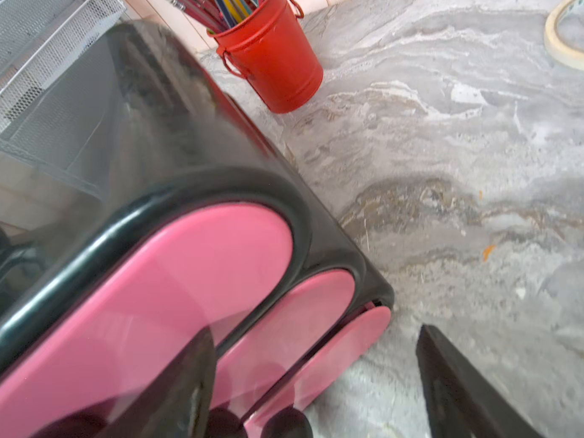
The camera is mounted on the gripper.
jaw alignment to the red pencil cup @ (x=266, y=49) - left 61 mm and up 71 mm
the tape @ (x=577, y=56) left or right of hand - right
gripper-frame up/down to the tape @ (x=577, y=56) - up 72 mm
